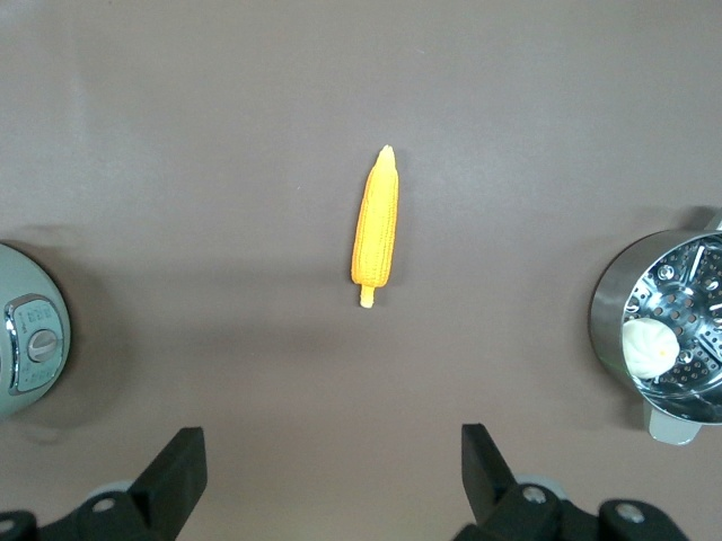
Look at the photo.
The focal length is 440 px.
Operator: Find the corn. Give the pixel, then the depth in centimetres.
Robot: (378, 224), 54.5 centimetres
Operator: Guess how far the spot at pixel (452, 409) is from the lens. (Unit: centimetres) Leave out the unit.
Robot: 62.0
